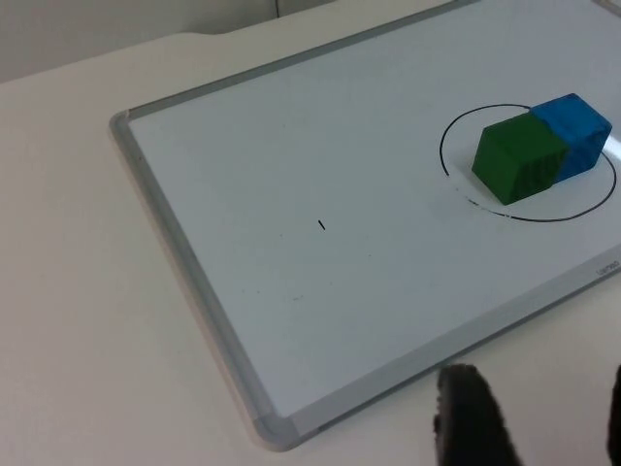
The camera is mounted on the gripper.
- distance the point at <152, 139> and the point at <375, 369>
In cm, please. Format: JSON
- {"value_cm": 32.8}
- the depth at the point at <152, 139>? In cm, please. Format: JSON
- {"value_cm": 59.3}
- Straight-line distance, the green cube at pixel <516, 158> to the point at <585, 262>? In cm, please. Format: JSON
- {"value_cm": 9.8}
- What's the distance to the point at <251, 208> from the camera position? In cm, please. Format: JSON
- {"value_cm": 52.7}
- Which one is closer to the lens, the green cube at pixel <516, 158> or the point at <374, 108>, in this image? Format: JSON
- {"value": "green cube at pixel <516, 158>"}
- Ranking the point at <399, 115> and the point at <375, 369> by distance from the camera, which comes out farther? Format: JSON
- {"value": "point at <399, 115>"}
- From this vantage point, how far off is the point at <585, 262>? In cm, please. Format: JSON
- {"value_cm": 47.5}
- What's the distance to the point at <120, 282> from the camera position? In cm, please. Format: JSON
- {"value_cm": 48.1}
